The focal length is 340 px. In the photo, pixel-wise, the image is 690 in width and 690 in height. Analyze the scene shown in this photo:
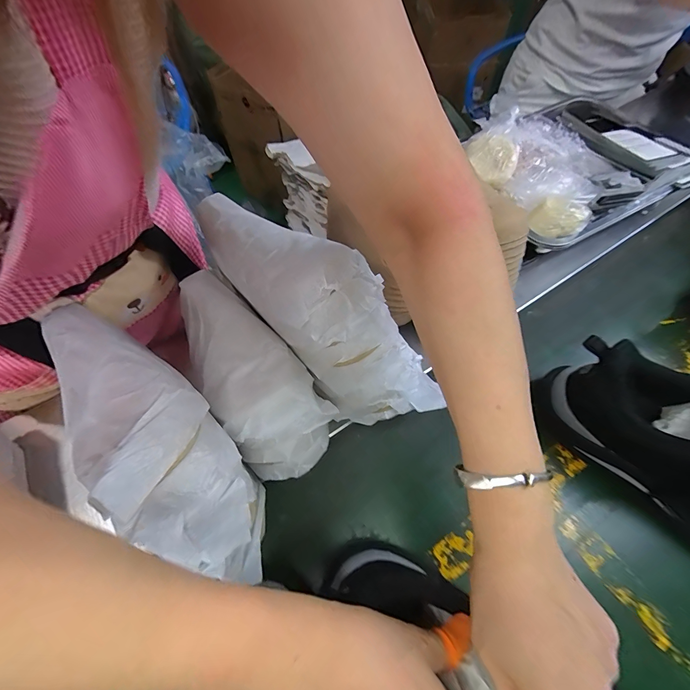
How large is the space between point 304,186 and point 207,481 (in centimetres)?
63.1

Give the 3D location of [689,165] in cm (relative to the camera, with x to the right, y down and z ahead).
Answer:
(49.6, -25.8, 48.9)

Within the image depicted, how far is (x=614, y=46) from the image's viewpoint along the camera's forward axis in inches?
27.06

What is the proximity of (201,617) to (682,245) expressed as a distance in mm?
765

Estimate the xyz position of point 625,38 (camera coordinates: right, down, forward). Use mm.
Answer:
(544, -595, 660)

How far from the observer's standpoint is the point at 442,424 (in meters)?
0.434

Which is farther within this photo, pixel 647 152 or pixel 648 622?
pixel 647 152

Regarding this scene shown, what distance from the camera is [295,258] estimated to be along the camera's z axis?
0.963ft

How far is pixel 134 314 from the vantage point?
382 millimetres

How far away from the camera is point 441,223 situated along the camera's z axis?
0.189 metres

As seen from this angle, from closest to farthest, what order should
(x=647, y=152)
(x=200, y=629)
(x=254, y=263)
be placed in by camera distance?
(x=200, y=629) → (x=254, y=263) → (x=647, y=152)

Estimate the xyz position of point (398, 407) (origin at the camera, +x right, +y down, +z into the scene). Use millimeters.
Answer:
(56, 66, 355)

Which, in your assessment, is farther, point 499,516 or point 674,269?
point 674,269

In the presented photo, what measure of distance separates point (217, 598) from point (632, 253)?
2.291ft

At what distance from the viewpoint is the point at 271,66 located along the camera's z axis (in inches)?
6.23

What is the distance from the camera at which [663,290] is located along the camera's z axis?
50.6 cm

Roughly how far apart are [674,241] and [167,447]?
754 mm

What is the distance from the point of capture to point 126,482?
8.12 inches

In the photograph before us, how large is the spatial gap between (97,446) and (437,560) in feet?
1.108

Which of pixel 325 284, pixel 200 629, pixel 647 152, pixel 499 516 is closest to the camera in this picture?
pixel 200 629

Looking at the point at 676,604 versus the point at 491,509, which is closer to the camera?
the point at 491,509

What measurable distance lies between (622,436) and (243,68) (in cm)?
43.7

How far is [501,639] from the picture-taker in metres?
0.190
